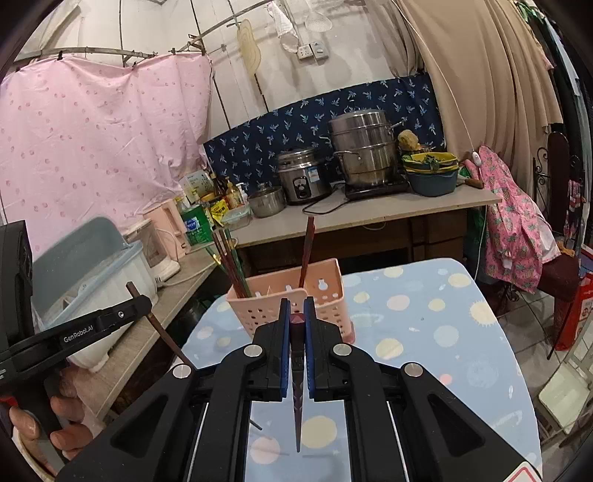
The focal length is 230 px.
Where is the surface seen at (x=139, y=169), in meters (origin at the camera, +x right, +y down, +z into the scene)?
(-0.732, -0.367, 0.828)

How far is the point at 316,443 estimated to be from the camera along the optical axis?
0.229m

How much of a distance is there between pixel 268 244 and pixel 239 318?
2.128 feet

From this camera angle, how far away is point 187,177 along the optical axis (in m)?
1.208

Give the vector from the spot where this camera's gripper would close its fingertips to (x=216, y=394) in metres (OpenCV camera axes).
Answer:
(-0.024, 0.005, -0.077)

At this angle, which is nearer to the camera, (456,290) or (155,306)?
(456,290)

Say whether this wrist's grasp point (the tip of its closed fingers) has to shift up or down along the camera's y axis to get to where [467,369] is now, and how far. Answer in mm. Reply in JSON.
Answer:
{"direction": "down", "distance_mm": 143}

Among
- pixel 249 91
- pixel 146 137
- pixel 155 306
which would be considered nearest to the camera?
pixel 155 306

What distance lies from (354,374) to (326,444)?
0.907 feet

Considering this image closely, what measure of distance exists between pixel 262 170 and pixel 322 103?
552 millimetres

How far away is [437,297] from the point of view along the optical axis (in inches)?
15.41

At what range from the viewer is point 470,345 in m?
0.268

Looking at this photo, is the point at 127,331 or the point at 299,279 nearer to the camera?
the point at 299,279

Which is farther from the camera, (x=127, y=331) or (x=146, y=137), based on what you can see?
(x=146, y=137)

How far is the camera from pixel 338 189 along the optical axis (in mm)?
1208

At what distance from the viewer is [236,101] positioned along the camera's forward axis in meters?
1.232

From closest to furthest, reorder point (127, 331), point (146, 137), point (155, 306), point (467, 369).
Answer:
point (467, 369), point (127, 331), point (155, 306), point (146, 137)

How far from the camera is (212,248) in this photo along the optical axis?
0.867 metres

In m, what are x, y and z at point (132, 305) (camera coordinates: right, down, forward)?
(-0.143, 0.048, 0.156)

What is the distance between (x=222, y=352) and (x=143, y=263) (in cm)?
34.6

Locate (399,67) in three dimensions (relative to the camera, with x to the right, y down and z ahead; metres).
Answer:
(0.578, -1.037, 0.905)

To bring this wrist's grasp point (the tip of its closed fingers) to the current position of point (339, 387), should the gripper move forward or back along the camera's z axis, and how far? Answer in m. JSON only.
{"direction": "back", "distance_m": 0.067}

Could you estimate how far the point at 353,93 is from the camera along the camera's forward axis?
1005mm

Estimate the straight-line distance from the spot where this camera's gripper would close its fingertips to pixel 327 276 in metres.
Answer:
0.257

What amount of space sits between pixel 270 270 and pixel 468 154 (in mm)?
1200

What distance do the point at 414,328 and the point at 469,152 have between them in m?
1.078

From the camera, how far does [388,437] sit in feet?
0.125
